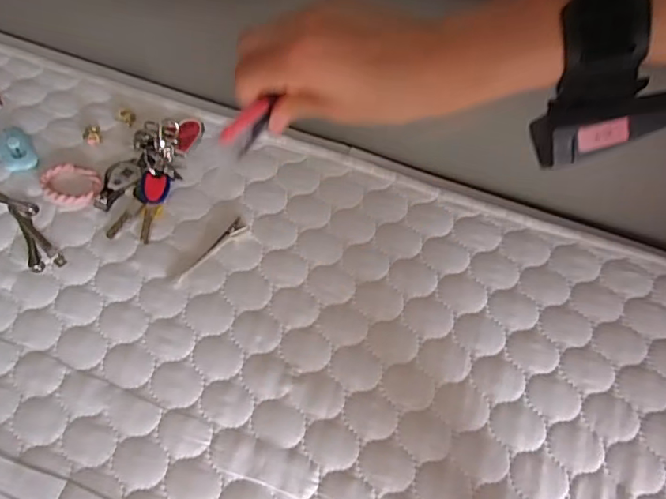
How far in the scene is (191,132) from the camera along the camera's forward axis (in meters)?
0.518

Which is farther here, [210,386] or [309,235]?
[309,235]

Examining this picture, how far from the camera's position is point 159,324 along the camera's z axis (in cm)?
43.5

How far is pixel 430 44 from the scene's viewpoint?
0.276m

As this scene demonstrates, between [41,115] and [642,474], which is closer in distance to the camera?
[642,474]

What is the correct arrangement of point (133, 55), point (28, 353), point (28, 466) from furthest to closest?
point (133, 55) > point (28, 353) > point (28, 466)

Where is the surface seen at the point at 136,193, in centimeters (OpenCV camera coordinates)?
(-18.5, -5.3, 48.0)

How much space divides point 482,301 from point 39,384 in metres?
0.375

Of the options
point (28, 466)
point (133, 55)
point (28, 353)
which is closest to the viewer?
point (28, 466)

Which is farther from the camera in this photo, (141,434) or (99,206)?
(99,206)

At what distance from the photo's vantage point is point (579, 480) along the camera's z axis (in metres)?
0.403

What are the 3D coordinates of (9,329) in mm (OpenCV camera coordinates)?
(-273, 68, 425)

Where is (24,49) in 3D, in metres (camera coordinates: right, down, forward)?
(-0.347, -0.225, 0.566)

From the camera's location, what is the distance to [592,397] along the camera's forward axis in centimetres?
42.9

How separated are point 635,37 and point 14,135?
0.512 m

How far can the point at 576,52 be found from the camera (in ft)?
0.865

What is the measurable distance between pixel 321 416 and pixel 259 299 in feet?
0.363

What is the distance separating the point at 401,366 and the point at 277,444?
117 millimetres

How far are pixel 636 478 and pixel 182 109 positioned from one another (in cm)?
51.3

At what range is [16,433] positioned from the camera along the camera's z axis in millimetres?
388

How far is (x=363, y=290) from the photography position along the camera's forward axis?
461mm

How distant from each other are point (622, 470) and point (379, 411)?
183 mm

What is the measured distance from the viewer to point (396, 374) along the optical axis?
42.9 cm
